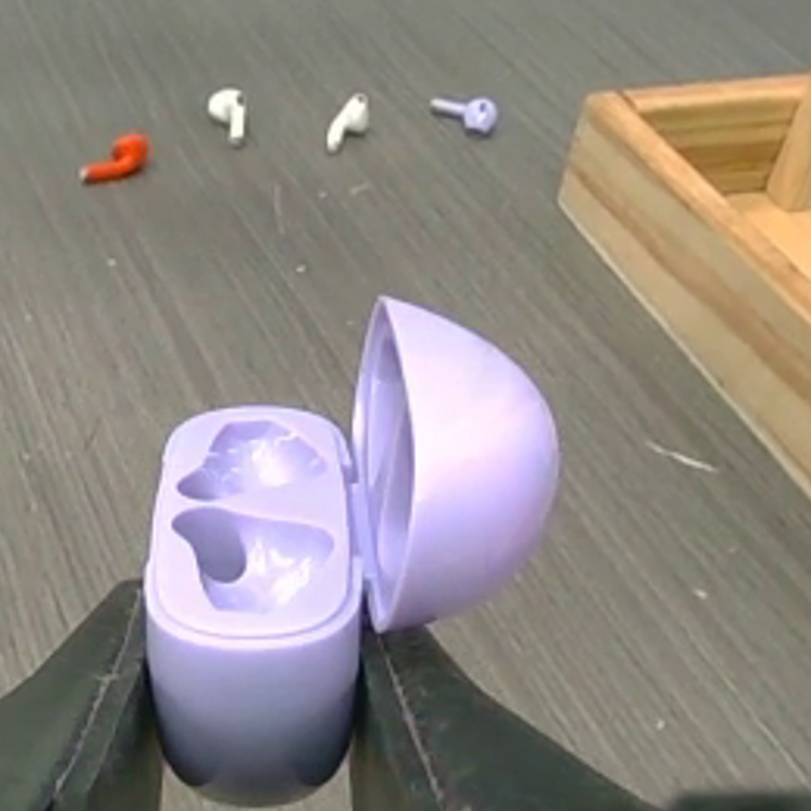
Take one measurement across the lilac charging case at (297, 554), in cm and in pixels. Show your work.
Real size ~ 4.6 cm
Edge pixels: (157, 709), (489, 345)
Size in the image = sqrt((489 - 157)**2 + (709 - 345)**2) = 493 px
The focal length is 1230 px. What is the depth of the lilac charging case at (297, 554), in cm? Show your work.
Depth = focal length * real size / size in the image = 1230 * 4.6 / 493 = 11.5 cm
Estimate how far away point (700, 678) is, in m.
0.349
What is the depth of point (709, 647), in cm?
35.8
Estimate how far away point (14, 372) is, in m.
0.418
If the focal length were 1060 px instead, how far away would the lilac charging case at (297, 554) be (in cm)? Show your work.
Depth = focal length * real size / size in the image = 1060 * 4.6 / 493 = 9.9 cm
